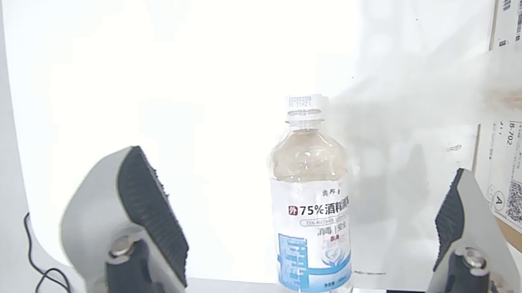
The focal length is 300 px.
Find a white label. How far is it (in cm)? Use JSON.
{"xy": [311, 213], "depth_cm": 21.5}
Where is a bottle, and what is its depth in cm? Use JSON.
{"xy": [308, 164], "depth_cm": 21.4}
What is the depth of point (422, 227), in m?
0.292
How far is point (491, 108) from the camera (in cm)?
25.1
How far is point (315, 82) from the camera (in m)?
0.270
